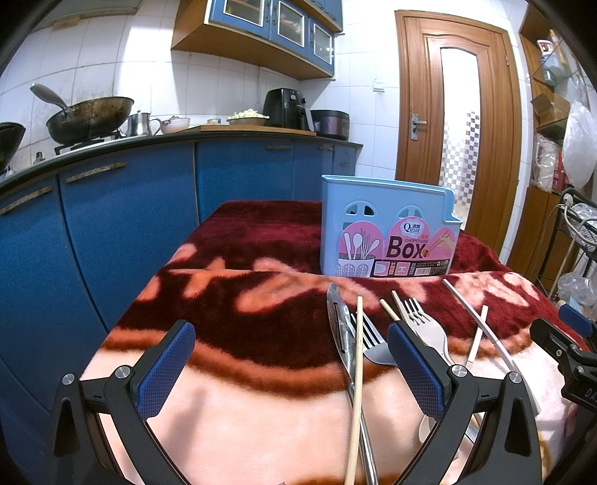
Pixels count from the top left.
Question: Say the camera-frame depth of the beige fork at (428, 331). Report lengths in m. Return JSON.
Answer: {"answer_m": 0.162}

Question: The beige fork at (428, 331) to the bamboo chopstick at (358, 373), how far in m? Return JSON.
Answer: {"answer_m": 0.078}

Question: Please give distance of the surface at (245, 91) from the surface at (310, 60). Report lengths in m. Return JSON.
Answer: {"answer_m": 0.459}

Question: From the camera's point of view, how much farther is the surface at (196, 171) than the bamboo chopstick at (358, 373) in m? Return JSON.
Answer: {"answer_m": 0.449}

